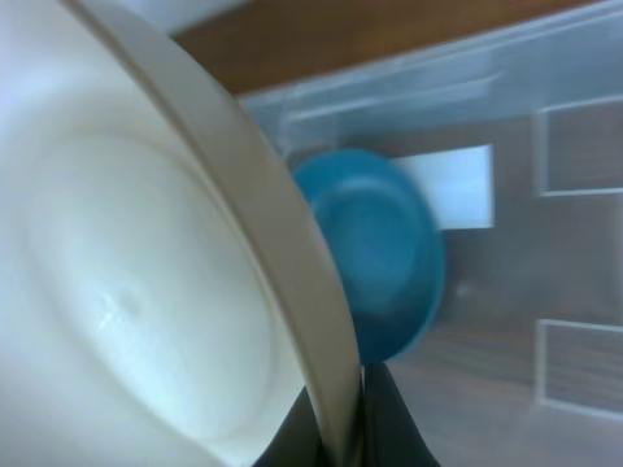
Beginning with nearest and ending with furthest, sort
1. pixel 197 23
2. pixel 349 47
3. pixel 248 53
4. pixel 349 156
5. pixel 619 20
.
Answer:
pixel 619 20
pixel 349 156
pixel 349 47
pixel 248 53
pixel 197 23

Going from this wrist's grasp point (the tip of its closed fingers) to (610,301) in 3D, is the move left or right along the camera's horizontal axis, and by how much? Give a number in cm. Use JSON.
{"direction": "right", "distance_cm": 22.2}

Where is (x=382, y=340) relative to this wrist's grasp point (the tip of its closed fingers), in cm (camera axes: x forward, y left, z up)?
(29.0, -6.0, -6.4)

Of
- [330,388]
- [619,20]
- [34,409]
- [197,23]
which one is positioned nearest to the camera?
[330,388]

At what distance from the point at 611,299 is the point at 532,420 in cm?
12.3

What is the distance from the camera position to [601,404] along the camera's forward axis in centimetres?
31.0

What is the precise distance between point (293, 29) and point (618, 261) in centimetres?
40.8

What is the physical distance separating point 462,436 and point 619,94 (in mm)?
318

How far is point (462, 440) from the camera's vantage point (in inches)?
15.04

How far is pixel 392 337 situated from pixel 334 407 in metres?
0.32

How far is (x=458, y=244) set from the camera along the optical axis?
1.233 ft

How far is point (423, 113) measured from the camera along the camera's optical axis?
1.286 ft

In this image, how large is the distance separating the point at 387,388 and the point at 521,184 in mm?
316

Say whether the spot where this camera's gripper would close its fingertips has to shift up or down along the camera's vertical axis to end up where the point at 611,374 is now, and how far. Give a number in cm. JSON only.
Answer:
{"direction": "down", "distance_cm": 7.4}

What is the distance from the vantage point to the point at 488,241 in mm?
359

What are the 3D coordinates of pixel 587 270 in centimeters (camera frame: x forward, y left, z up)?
(31.3, -21.5, -2.9)

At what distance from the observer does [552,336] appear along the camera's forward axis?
0.33 meters

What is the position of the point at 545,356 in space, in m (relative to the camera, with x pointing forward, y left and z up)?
(0.334, -0.193, -0.101)

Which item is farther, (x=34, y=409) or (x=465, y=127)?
(x=465, y=127)

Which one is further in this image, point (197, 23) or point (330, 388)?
point (197, 23)

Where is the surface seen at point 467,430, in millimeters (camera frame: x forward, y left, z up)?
(378, -145, -181)

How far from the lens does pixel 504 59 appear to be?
1.131 ft

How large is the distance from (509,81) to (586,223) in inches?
5.26

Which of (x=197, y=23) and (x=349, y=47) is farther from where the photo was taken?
(x=197, y=23)

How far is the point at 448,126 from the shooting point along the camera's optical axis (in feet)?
1.24

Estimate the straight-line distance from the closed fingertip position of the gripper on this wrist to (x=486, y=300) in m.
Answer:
0.31

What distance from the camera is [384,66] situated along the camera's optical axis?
41.7 cm
